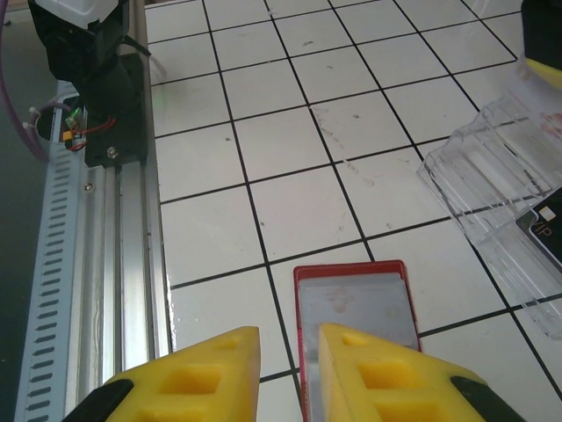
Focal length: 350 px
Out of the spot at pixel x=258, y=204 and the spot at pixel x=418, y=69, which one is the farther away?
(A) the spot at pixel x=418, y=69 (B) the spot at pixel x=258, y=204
A

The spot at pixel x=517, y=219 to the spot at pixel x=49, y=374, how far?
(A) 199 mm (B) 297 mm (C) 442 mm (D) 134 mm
C

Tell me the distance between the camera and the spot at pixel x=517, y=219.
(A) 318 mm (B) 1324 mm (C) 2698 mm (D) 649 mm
A

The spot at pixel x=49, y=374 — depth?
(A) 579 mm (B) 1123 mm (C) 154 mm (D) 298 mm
D

